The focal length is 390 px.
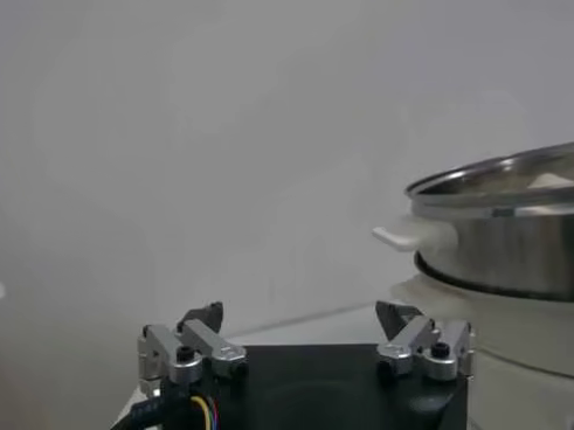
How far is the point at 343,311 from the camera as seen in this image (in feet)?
2.208

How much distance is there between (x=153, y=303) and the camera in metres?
0.668

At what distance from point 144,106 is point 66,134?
138mm

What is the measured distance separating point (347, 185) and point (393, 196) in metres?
0.081

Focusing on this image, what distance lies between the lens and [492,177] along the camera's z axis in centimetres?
46.0

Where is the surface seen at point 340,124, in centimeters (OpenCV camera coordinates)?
(8.9, -14.9, 63.8)

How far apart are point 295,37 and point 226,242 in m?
0.353

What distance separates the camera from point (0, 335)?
667 millimetres

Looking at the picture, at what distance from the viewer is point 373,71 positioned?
62.8 centimetres

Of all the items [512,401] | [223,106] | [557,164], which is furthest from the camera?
[223,106]

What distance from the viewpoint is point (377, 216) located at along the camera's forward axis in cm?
66.1

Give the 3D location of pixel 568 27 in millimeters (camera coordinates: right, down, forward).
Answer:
(459, -305, 629)

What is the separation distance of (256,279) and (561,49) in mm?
634

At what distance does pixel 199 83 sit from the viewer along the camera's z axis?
2.034 feet

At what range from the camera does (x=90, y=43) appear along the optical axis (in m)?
0.604

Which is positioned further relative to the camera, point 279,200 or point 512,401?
point 279,200

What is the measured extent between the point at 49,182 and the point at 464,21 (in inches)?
28.81

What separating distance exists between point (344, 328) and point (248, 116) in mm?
375

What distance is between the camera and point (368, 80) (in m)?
0.630

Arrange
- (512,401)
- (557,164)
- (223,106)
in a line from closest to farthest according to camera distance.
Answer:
1. (512,401)
2. (557,164)
3. (223,106)

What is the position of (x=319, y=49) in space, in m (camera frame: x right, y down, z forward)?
(0.053, -0.266, 0.621)

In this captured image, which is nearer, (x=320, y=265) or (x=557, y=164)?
(x=557, y=164)
